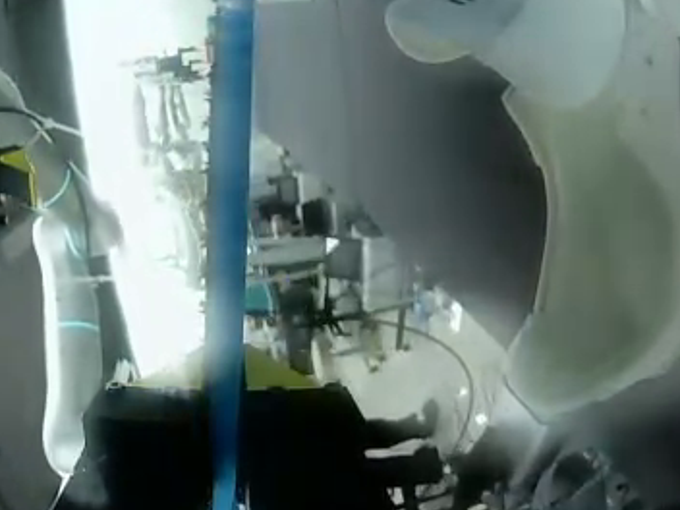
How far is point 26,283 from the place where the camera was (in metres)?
2.989

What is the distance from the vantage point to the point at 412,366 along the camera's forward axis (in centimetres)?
240.5

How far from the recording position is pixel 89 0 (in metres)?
3.242

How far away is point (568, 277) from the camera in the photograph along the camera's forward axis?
16.0 cm

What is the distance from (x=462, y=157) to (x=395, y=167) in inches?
6.34

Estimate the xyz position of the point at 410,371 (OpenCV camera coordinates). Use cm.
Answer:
(46.1, 71.9, 244.1)

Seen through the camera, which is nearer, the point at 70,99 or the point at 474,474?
the point at 474,474

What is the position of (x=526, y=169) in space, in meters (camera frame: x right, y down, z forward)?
(0.144, -0.057, 0.280)

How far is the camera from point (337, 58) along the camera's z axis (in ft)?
2.042

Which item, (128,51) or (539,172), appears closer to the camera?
(539,172)

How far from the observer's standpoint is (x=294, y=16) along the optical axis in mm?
798

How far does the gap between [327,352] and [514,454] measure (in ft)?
6.525

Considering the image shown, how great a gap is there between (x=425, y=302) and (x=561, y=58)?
211.0 cm

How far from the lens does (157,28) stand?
3.599m

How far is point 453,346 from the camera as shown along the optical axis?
192.6 cm

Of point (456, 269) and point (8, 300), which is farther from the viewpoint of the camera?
point (8, 300)

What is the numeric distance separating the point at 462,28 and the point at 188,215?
1.951 metres
